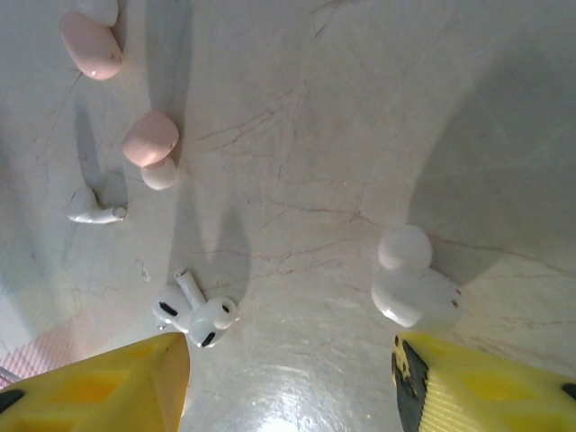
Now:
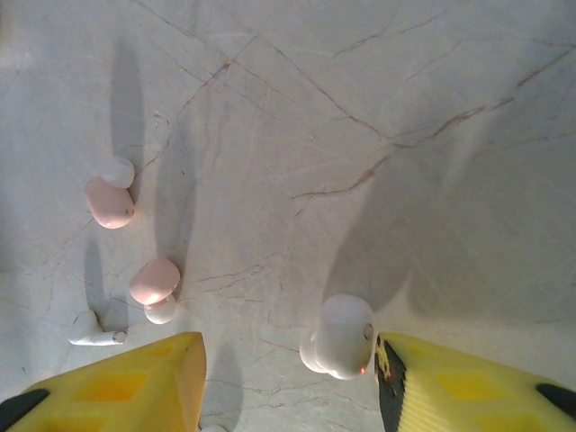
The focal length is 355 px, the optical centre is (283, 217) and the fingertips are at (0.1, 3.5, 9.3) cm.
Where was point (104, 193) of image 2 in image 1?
[84, 31]
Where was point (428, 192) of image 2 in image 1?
out of view
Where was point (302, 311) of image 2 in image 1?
[319, 162]
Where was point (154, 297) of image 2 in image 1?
[151, 157]
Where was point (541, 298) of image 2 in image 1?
out of view
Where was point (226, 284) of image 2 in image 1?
[231, 139]
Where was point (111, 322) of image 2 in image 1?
[110, 199]
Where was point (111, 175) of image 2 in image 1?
[89, 5]
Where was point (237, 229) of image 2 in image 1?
[243, 67]
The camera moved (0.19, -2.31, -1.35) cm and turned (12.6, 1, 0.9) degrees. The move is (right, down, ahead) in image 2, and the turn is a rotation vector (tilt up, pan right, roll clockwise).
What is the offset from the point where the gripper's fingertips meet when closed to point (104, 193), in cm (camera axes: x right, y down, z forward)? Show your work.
In image 1: (84, 31)
Lens distortion: small
With the camera's turn undone = (84, 31) rotated by (-12.6, -1, -0.9) degrees = (91, 123)
Shift in y = 123 − 193 = -70 px
Pixels from centre = 123 − 217 = -94 px
Depth = (focal length × move down − pixels from centre × move ahead) / shift = (355 × (-2.31) − (-94) × (-1.35)) / (-70) = (-820.05 − 126.9) / (-70) = -946.95 / (-70) = 13.5 cm
Right of the camera = (x − centre x) × depth / focal length = (104 − 283) × 13.5 / 355 = -6.8 cm
Down from the camera = (y − centre y) × depth / focal length = (193 − 217) × 13.5 / 355 = -0.9 cm
From the fingertips = (right, down, depth) − fingertips = (-6.8, -0.9, 13.5) − (0.1, 3.5, 9.3) = (-6.9, -4.4, 4.2) cm
Between the fingers? no
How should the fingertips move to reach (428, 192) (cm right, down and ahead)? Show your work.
In image 1: out of view, so can't triangulate
Estimated depth ≈ 8.3 cm
Right of the camera = (x − centre x) × depth / focal length = (428 − 283) × 8.3 / 355 = 3.4 cm
Down from the camera = (y − centre y) × depth / focal length = (192 − 217) × 8.3 / 355 = -0.6 cm
From the fingertips = (right, down, depth) − fingertips = (3.4, -0.6, 8.3) − (0.1, 3.5, 9.3) = (3.3, -4.1, -1.0) cm
Between the fingers? no
